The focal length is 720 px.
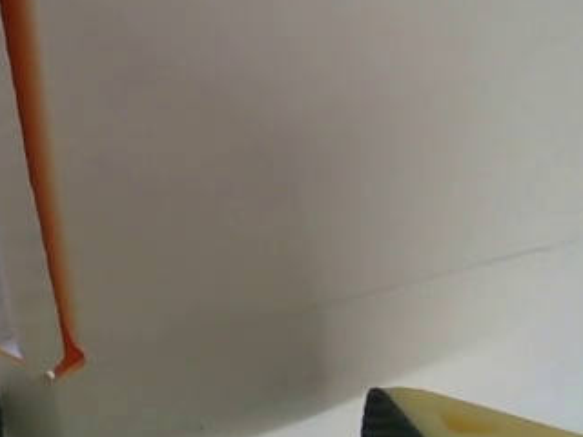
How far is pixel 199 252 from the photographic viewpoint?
0.113m

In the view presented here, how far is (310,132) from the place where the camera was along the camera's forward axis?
0.395 ft

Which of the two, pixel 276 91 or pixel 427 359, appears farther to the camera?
pixel 427 359

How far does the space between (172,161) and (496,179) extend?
0.218ft

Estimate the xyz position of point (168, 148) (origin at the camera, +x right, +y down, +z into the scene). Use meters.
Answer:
(-0.019, -0.011, 0.109)

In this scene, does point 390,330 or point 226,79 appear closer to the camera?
point 226,79

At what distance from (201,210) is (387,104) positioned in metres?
0.039

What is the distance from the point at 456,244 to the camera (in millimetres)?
141

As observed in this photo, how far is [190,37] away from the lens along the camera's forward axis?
0.108m

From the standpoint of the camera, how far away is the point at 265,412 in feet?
0.402

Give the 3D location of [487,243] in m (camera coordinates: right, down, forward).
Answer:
(0.037, 0.004, 0.145)

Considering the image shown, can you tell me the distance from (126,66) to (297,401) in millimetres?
63

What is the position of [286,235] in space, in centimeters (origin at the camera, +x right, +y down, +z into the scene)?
(-0.1, 0.3, 12.1)

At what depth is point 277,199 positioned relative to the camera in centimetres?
11.9

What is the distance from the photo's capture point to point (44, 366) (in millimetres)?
104

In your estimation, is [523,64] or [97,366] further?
[523,64]

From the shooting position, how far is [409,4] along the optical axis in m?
0.126

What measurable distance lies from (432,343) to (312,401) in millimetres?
27

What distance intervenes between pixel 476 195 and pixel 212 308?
5.7 centimetres

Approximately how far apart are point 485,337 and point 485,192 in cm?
2.9

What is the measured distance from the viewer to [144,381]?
0.362ft
